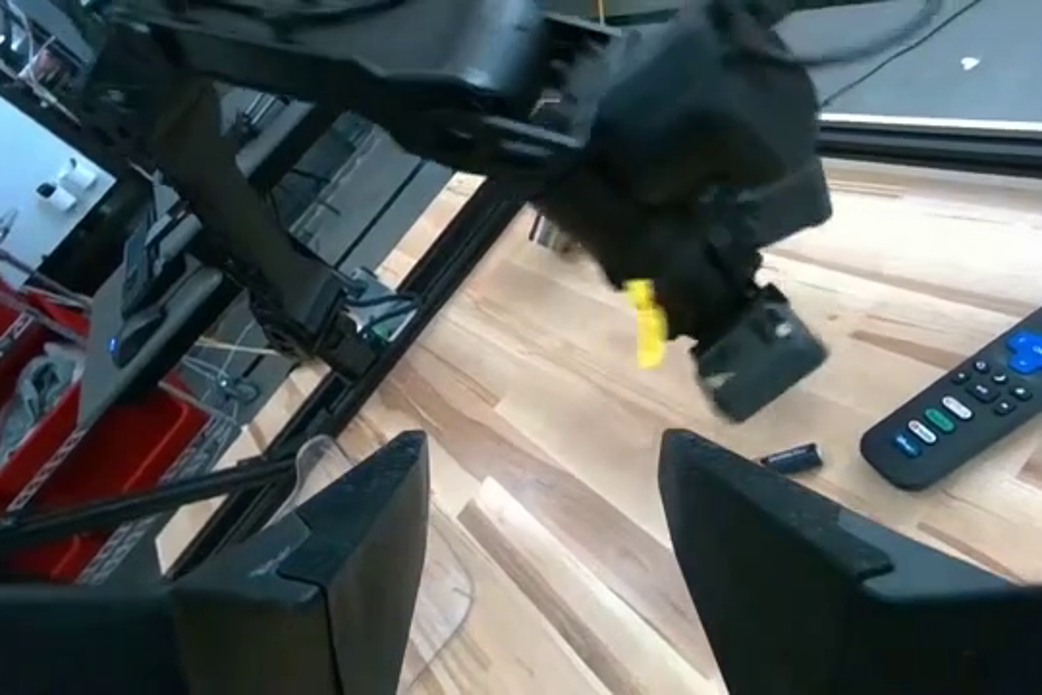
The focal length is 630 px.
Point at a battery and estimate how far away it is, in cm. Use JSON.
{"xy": [801, 454], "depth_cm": 36.8}
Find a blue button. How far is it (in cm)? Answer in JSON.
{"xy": [909, 446], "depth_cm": 32.7}
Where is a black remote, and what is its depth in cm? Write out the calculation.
Location: (1037, 363)
Edge pixels: (971, 359), (1018, 425)
Size in pixels = √((1018 - 971)² + (425 - 359)²) = 81 px
Real size ≈ 3.9 cm
Distance from the camera = focal length · real size / size in pixels = 630 · 3.9 / 81 = 30.3 cm
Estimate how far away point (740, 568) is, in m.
0.08
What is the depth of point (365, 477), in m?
0.08
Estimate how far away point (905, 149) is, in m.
0.44
